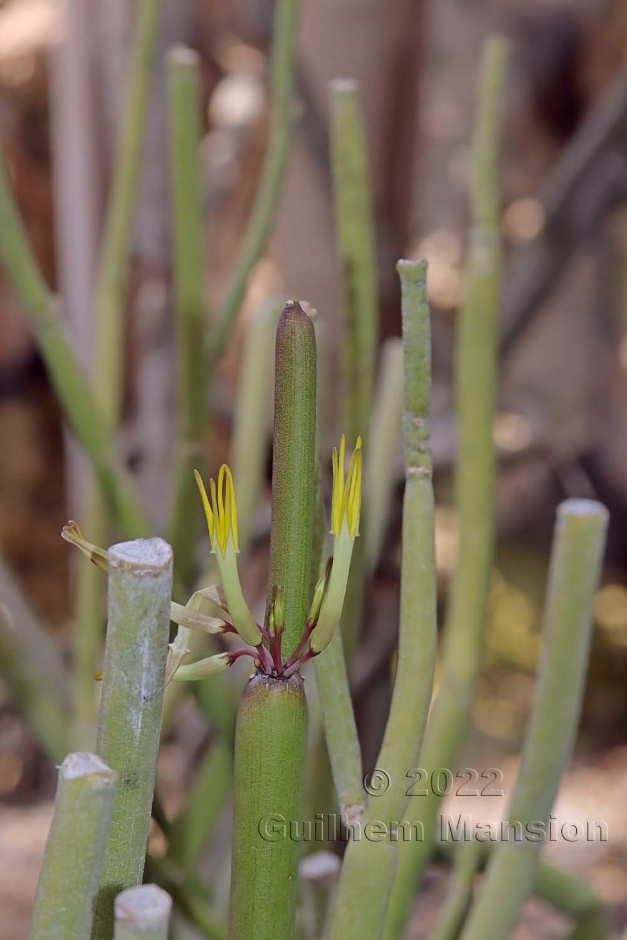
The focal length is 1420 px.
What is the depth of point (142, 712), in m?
0.204
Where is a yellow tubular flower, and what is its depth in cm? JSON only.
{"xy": [342, 541], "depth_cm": 20.8}
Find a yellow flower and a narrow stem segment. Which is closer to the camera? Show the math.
Yellow flower: pixel (227, 550), depth ≈ 20.7 cm
Narrow stem segment: pixel (353, 306), depth ≈ 31.9 cm
Depths: 20.7 < 31.9
Answer: yellow flower
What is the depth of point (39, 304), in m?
0.351
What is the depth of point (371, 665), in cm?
44.6
